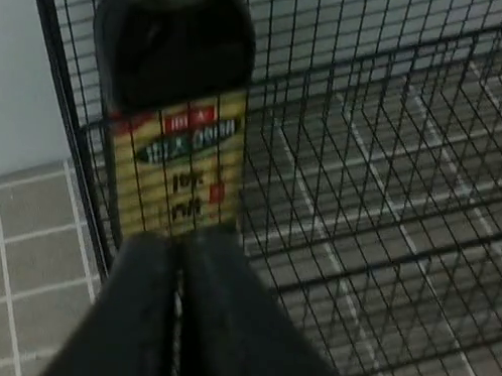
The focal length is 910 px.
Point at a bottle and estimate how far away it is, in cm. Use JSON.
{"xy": [174, 24], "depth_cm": 34.5}
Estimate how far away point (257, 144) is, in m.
0.597
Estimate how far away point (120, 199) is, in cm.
42.0
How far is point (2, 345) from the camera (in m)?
0.520
